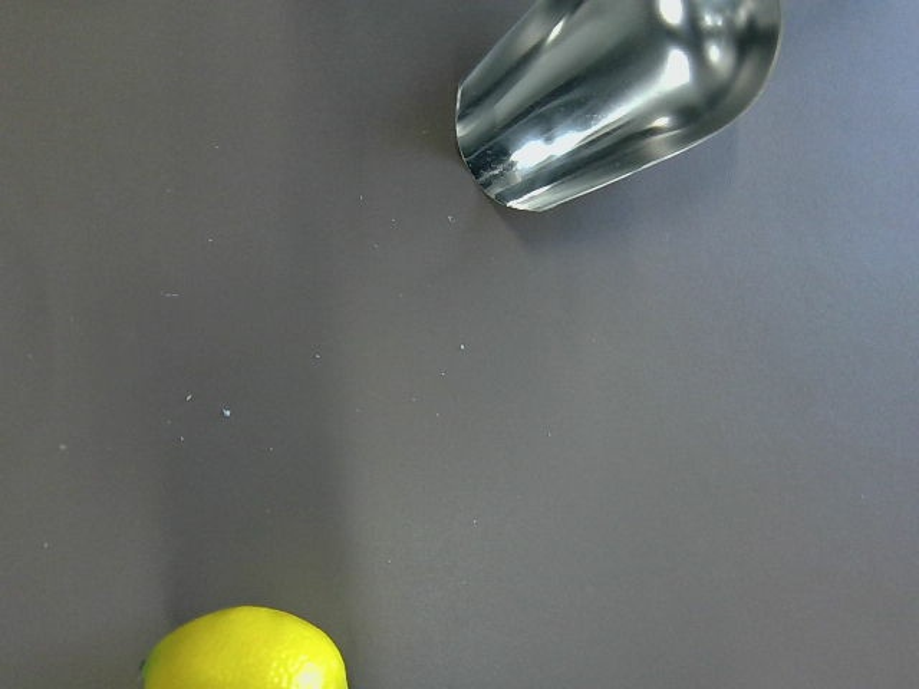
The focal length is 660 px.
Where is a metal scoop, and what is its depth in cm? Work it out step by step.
Pixel: (598, 89)
Edge pixels: (457, 105), (748, 105)
Apparent size = 748 - 457 = 291 px
Real size ~ 13.1 cm
Depth = focal length * real size / apparent size = 660 * 13.1 / 291 = 29.7 cm
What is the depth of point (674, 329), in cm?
33.2
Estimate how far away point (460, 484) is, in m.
0.330
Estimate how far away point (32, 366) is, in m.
0.318
